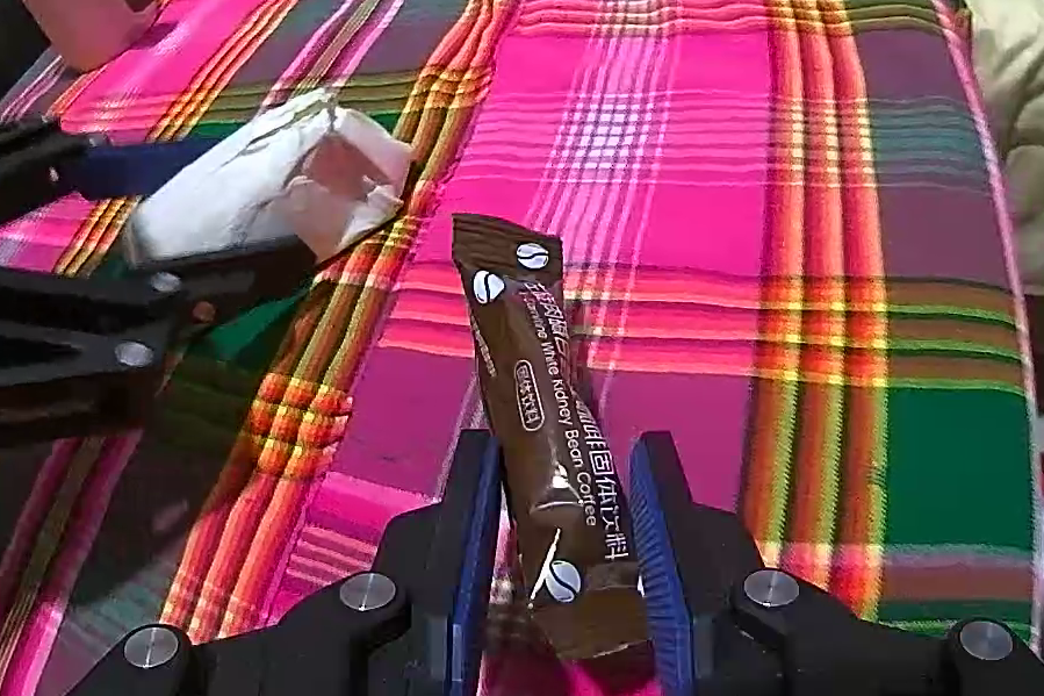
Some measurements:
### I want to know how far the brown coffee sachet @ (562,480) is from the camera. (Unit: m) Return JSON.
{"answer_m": 0.11}

